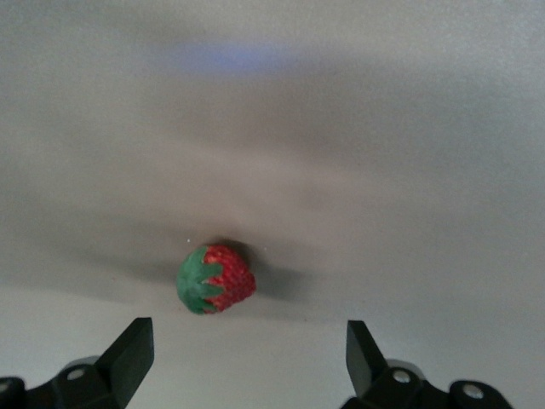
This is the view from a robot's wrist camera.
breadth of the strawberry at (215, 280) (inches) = 1.3
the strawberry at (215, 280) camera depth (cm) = 14.3
